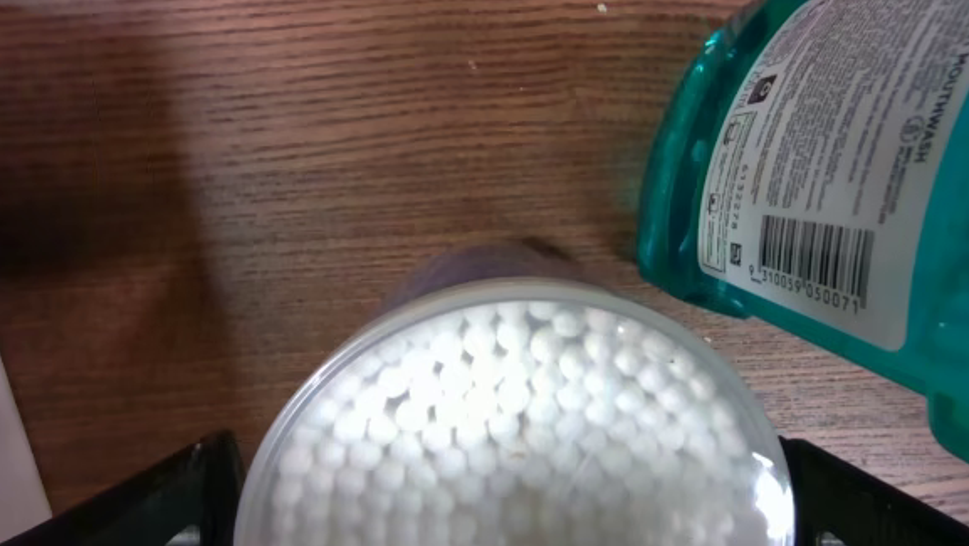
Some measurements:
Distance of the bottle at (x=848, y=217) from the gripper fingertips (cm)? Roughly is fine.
~6 centimeters
